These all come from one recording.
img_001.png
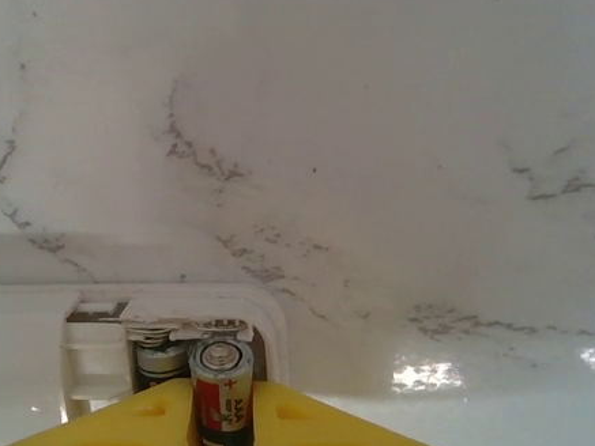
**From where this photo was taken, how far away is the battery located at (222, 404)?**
about 82mm

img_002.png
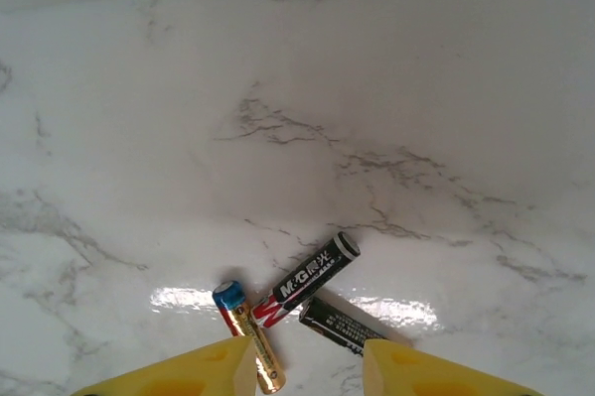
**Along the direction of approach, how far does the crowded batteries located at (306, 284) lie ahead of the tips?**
about 35mm

